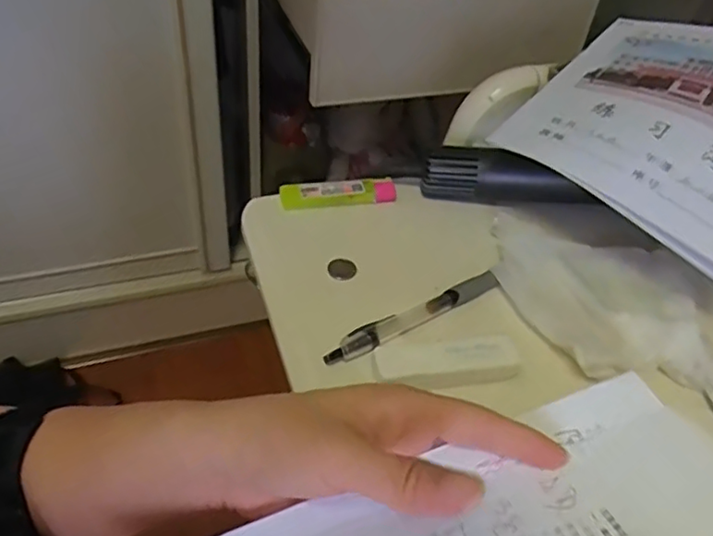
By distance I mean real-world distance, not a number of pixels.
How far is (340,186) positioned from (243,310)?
2.843 ft

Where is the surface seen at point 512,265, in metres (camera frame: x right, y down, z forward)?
(0.100, -0.001, 0.399)

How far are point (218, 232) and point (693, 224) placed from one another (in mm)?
897

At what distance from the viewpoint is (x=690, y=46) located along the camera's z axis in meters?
0.415

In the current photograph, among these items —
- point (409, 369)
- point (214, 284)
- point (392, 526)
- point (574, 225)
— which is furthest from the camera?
point (214, 284)

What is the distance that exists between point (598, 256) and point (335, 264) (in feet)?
0.580

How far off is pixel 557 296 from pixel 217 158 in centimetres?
76.0

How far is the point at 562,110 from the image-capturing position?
1.281 feet

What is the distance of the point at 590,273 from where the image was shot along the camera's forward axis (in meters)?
0.404

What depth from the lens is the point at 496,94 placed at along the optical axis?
1.476 feet

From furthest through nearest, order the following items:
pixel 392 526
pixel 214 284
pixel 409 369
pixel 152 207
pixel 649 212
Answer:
pixel 214 284
pixel 152 207
pixel 649 212
pixel 409 369
pixel 392 526

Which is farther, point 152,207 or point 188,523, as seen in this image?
point 152,207

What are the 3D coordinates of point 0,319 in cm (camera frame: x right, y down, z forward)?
(-64.3, 9.3, 112.5)

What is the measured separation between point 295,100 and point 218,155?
25.9 cm

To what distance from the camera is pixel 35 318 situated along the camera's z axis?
3.784ft

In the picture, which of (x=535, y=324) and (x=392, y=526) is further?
(x=535, y=324)

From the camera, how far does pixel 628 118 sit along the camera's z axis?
1.243ft

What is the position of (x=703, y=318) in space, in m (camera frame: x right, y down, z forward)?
(0.215, 0.031, 0.386)

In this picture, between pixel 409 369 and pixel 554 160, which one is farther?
pixel 554 160

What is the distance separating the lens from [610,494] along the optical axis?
0.262m

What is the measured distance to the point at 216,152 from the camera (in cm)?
101.9

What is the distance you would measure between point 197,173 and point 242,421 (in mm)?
832

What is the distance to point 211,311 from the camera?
4.085ft
